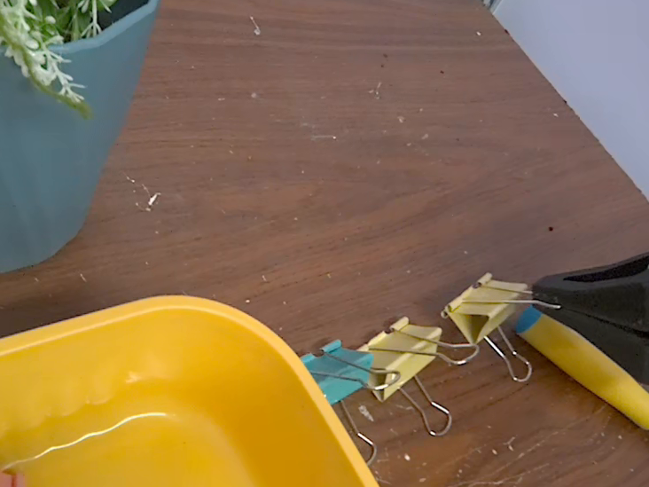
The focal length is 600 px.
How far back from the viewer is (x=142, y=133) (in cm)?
35.5

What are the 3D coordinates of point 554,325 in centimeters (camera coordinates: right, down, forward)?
(13.5, 4.9, 37.9)

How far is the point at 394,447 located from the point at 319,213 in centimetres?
14.5

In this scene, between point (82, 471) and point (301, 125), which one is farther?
point (301, 125)

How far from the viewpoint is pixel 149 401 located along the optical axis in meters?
0.25

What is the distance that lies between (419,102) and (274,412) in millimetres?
334

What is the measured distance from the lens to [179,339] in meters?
0.23

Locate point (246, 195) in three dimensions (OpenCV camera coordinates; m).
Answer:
(-0.048, -0.024, 0.362)

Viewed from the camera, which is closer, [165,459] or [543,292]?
[165,459]

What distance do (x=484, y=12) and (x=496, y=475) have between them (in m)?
0.47

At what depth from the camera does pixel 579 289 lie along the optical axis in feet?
1.02

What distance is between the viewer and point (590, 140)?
590mm

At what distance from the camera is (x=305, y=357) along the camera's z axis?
0.995ft

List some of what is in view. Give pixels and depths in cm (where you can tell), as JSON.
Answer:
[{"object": "fork", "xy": [593, 367]}, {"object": "box", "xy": [181, 318], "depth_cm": 21.9}]

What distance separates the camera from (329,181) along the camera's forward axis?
0.41 metres

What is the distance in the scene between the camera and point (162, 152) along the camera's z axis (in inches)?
13.94

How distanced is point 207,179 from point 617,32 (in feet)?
1.41

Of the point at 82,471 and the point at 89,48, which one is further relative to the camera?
the point at 82,471
